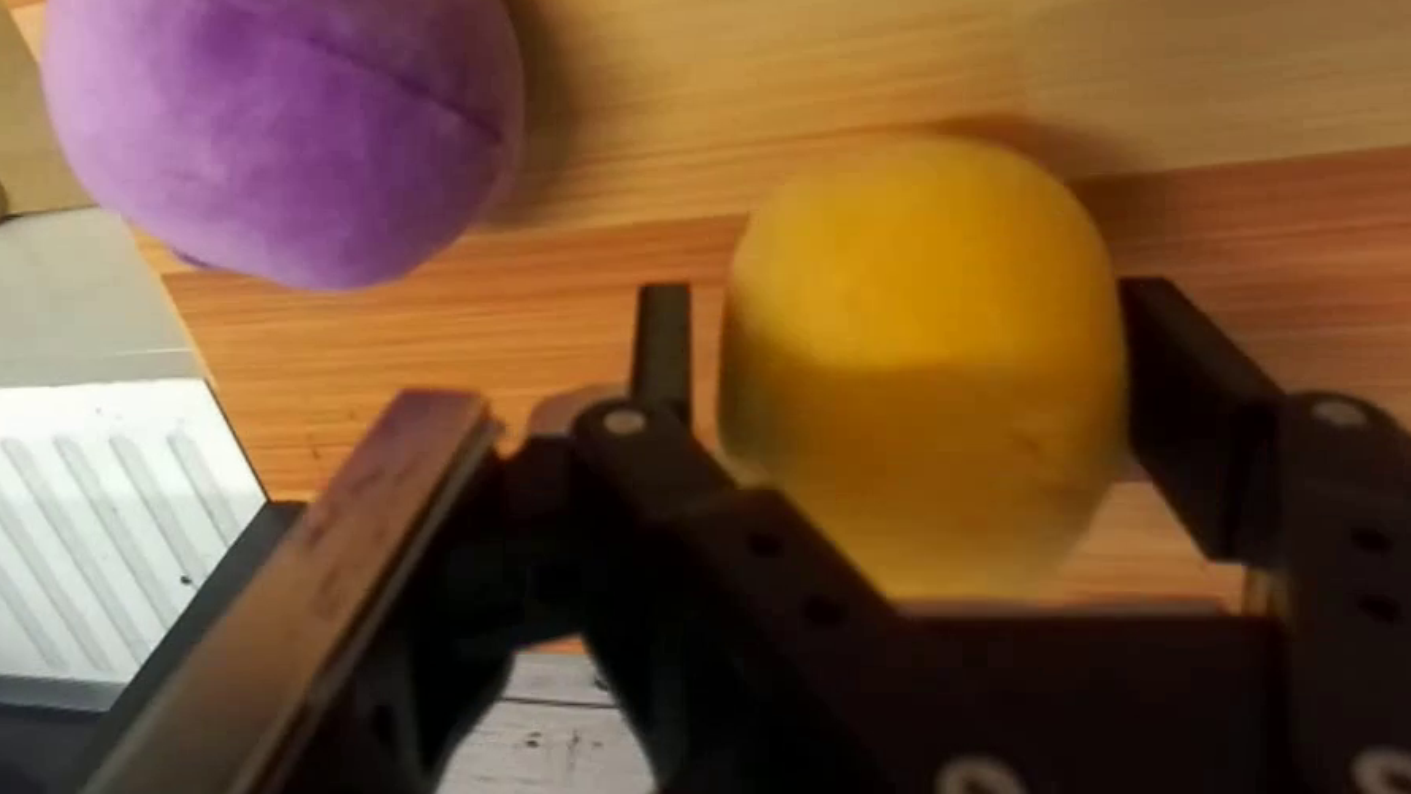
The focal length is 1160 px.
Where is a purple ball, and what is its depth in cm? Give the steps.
Position in the image: (282, 46)
Edge pixels: (43, 81), (522, 81)
Span in pixels = 522 − 43 = 479 px
True span ≈ 6.6 cm
Distance = focal length × true span / span in pixels = 1160 × 6.6 / 479 = 16.0 cm
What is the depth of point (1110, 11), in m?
0.166
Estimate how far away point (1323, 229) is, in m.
0.172
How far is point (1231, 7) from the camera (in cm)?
16.1
